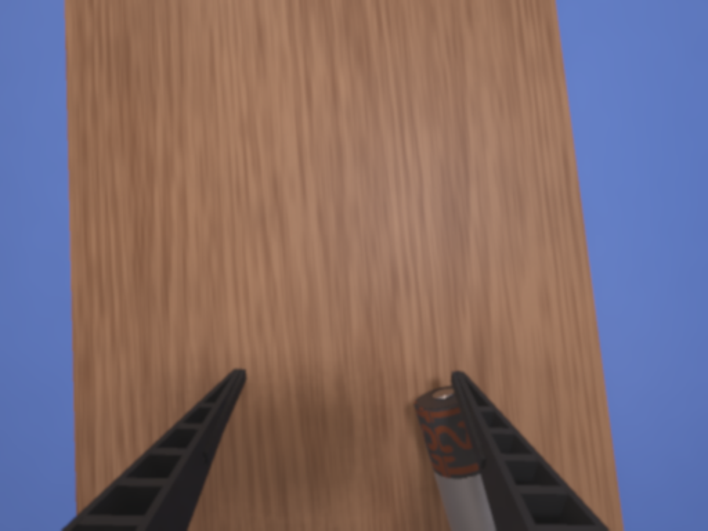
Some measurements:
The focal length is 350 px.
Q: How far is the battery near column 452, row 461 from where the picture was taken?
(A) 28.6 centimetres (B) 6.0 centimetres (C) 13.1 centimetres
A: (C) 13.1 centimetres
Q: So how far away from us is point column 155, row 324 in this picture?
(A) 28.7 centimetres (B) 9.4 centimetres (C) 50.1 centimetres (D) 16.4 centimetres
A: (D) 16.4 centimetres
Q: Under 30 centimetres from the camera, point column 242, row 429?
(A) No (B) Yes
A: (B) Yes
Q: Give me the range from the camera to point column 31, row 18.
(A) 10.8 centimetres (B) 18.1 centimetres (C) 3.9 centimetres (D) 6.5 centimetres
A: (B) 18.1 centimetres
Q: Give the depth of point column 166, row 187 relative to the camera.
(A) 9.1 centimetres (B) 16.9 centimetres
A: (B) 16.9 centimetres
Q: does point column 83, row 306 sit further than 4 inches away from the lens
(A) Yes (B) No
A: (A) Yes
